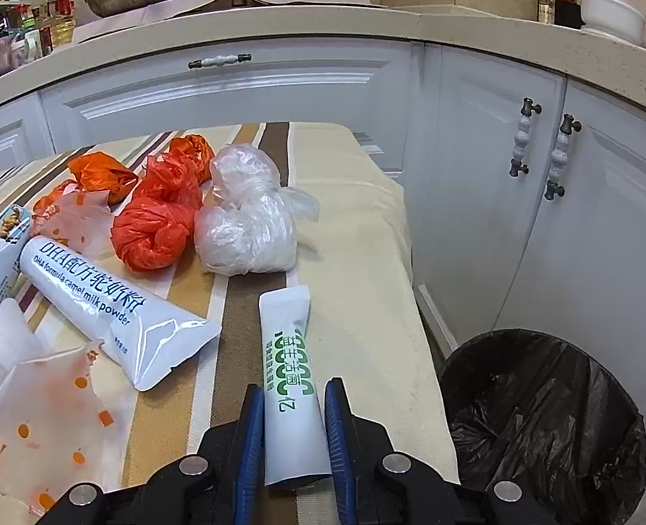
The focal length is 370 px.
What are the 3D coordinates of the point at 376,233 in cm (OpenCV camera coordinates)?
(3.3, -1.8, 22.2)

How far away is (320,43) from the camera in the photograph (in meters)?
0.632

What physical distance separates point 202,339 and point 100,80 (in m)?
0.697

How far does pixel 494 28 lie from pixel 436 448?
1.853 feet

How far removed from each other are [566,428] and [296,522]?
421 mm

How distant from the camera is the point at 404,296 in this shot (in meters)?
0.177

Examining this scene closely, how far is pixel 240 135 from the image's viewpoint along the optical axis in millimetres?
409

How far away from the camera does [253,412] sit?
3.69 inches

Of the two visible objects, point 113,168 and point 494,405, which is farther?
point 494,405

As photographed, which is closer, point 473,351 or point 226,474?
point 226,474

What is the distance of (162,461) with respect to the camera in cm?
10.4

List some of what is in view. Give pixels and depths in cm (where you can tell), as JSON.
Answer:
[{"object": "camel milk powder sachet", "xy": [108, 310], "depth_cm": 13.9}, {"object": "black liner", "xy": [545, 429], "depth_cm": 36.0}, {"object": "orange-dotted bag", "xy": [48, 411], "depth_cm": 8.6}, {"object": "clear plastic bag", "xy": [246, 225]}]

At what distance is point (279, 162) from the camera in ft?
1.066

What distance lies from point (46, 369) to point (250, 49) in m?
0.687

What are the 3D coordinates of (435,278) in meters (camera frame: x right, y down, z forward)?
(0.264, 0.034, 0.836)

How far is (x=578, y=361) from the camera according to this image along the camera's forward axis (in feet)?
1.180

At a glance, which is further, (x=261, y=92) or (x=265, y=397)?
(x=261, y=92)

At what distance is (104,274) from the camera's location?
0.494ft
